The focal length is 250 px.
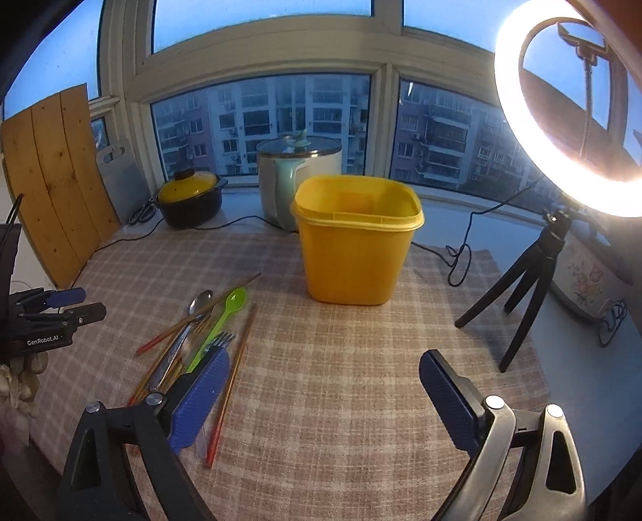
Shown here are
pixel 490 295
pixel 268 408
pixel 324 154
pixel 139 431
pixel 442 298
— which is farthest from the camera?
pixel 324 154

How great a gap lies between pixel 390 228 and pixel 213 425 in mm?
271

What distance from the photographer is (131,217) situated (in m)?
0.539

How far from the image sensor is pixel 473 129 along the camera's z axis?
0.463 metres

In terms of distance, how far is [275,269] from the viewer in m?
0.382

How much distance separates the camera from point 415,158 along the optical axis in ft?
1.817

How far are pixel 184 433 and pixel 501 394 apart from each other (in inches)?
12.69

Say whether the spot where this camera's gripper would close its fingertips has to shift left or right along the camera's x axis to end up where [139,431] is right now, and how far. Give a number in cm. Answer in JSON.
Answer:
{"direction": "left", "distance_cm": 5.5}

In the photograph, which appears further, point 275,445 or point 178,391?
point 275,445

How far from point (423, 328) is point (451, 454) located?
0.168 m

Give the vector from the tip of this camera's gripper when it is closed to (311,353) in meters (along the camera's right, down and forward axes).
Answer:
(-0.014, 0.050, 0.150)

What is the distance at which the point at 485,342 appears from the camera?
0.279 m

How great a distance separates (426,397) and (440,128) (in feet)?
1.952

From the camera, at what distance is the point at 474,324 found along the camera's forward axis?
0.303 metres

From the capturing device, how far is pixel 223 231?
465 mm

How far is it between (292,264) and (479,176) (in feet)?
1.909

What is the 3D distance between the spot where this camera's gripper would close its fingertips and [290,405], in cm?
14.5

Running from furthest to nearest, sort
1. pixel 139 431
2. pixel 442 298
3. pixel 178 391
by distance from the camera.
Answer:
1. pixel 442 298
2. pixel 178 391
3. pixel 139 431

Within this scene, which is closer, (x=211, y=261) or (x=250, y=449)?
(x=250, y=449)

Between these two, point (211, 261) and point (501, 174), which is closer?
point (211, 261)

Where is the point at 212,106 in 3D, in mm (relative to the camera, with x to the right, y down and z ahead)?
(-294, -463, 492)

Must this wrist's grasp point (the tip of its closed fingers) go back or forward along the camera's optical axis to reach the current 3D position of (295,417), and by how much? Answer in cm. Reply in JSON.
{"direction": "forward", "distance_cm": 9.4}

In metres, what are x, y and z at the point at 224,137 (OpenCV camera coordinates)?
(-0.271, -0.392, 0.562)

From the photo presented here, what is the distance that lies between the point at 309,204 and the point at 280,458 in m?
0.287

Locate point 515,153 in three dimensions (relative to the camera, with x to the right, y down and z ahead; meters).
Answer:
(0.548, -0.358, 0.471)

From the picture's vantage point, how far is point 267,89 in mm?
466

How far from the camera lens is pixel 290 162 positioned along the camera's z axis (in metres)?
0.368
